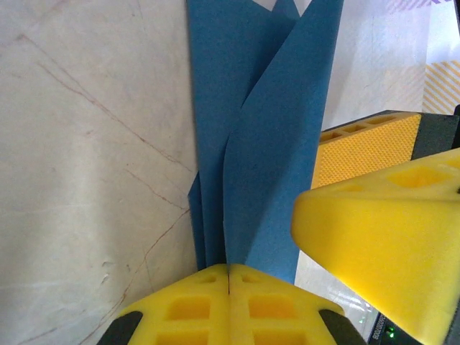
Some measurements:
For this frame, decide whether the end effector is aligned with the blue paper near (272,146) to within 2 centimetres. nope
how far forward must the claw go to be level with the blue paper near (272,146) 2.4 centimetres
